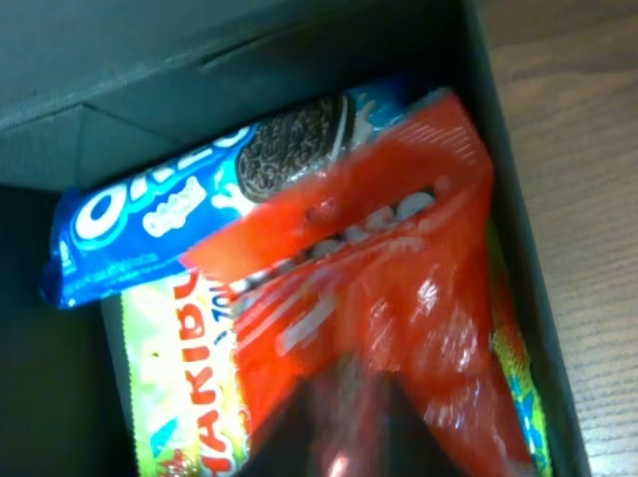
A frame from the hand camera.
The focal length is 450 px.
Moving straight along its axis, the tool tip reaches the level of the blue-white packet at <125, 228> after 9 cm.
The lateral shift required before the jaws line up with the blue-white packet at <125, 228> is 9 cm left.
